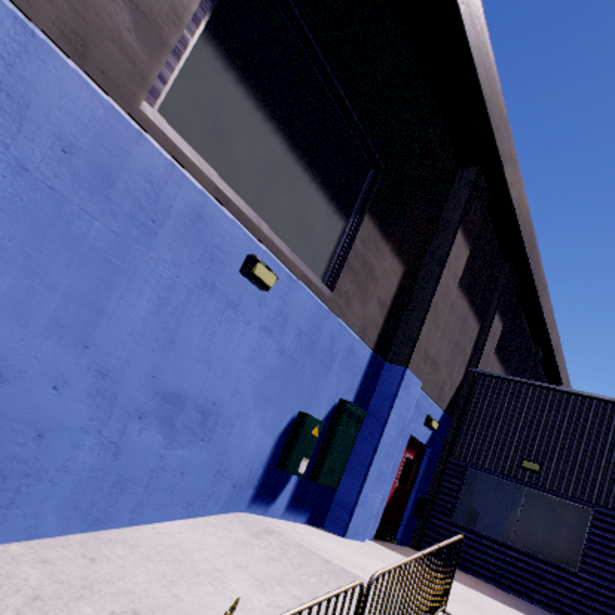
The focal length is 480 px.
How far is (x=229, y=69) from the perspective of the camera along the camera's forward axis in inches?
242

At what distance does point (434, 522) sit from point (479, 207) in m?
7.92

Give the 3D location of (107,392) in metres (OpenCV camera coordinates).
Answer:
(-2.13, 0.95, 5.19)

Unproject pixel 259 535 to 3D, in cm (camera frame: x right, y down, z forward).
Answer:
(-64, 311, 618)

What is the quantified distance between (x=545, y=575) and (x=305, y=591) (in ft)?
25.9

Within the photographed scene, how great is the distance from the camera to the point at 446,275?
10329 millimetres

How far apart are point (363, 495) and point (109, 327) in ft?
19.4

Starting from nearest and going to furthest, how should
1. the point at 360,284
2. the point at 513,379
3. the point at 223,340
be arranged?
the point at 223,340, the point at 360,284, the point at 513,379

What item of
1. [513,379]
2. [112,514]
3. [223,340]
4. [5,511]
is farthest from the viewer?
[513,379]

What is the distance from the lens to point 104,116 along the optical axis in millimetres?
4924

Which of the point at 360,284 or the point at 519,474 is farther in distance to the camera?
the point at 519,474

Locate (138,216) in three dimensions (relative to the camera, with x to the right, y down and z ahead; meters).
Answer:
(-1.75, -0.92, 5.28)

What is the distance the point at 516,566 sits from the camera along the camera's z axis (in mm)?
10167

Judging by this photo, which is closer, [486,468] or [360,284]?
[360,284]

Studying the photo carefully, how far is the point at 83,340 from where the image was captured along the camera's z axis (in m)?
4.95

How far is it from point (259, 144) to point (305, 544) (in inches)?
215

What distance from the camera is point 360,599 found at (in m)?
3.19

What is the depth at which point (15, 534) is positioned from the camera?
15.1 ft

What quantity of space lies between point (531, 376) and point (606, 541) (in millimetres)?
8923

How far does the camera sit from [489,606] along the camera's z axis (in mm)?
7060

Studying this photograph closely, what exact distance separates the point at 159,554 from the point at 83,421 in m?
1.65

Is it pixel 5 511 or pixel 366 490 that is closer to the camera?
pixel 5 511

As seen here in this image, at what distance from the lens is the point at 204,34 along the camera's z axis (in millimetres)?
5830
